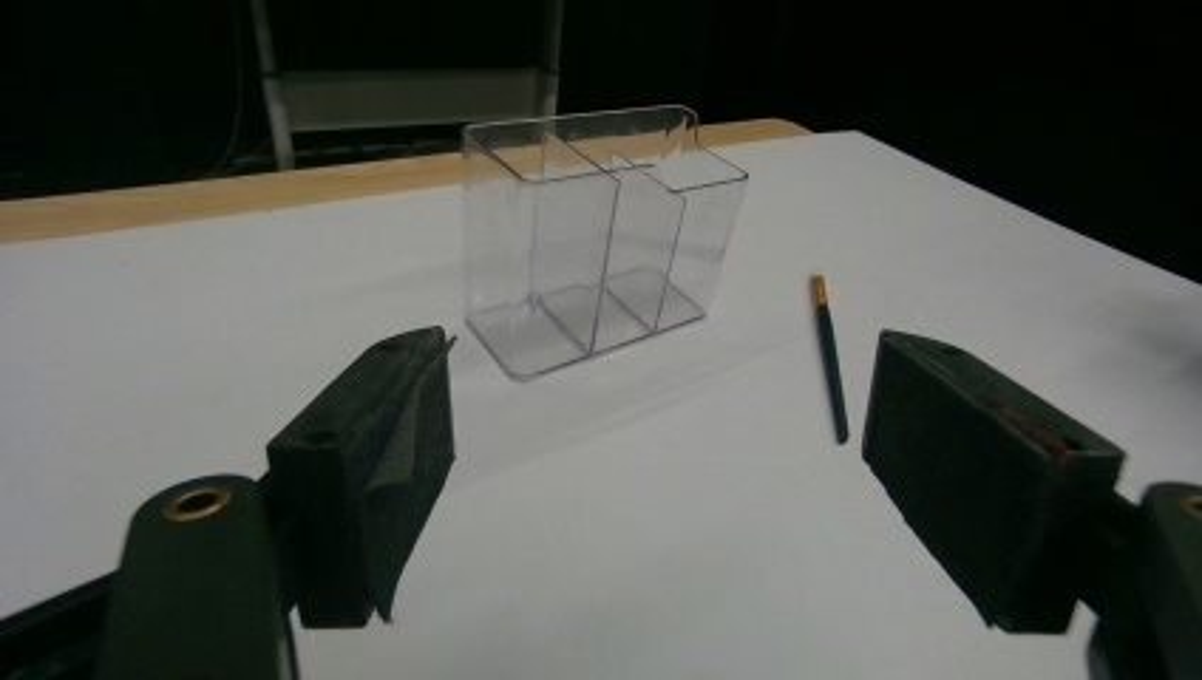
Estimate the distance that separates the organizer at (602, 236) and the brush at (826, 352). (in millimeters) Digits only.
153
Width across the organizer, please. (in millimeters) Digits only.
131
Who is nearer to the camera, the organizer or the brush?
organizer
